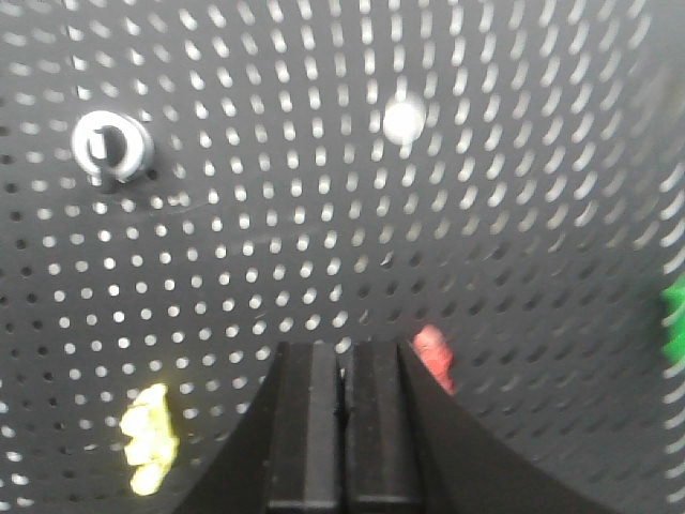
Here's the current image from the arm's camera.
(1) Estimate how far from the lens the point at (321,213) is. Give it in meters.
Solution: 0.306 m
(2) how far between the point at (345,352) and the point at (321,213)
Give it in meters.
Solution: 0.082 m
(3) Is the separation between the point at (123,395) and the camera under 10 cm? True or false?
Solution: false
